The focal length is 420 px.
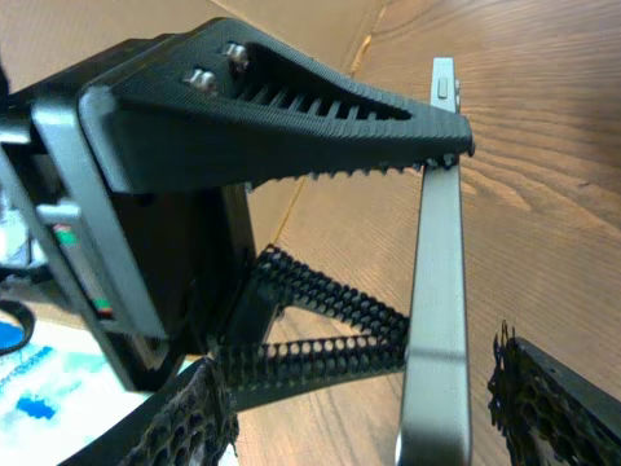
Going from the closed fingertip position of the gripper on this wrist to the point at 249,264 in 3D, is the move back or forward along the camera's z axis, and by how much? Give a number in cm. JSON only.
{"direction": "forward", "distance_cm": 8.2}

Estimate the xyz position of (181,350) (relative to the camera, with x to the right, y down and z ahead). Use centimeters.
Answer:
(-4.5, 4.1, 15.1)

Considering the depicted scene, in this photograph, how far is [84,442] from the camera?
2.619 ft

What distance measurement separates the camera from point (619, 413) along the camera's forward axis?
2.34 inches

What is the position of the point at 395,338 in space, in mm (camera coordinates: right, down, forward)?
(31, 38, 150)

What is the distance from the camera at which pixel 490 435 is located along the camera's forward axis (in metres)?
0.250

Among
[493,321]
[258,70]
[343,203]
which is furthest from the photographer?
[343,203]

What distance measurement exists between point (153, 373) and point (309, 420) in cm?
34.7

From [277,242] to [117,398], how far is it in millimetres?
420

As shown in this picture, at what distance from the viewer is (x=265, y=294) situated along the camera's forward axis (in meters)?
0.171

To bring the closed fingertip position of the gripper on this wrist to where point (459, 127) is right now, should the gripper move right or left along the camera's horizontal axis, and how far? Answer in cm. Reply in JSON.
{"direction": "right", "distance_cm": 2.6}

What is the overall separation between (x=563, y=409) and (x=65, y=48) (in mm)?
712

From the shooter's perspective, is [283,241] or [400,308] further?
[283,241]

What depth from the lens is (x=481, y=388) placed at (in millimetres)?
268

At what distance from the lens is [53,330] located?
2.440 ft

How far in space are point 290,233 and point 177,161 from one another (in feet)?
2.090

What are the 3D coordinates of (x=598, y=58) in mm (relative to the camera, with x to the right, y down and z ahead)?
(202, -122, 274)

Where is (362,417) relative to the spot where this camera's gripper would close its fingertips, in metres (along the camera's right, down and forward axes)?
(0.039, 0.129, 0.276)

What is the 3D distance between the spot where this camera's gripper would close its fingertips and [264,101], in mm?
73

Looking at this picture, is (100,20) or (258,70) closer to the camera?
(258,70)

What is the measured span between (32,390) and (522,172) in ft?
2.800

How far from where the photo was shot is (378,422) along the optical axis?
0.348 m

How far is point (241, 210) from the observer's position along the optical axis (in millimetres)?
162

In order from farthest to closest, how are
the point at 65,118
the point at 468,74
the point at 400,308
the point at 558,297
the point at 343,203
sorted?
the point at 343,203
the point at 468,74
the point at 400,308
the point at 558,297
the point at 65,118

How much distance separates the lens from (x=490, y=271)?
0.296 metres

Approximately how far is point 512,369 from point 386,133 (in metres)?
0.055
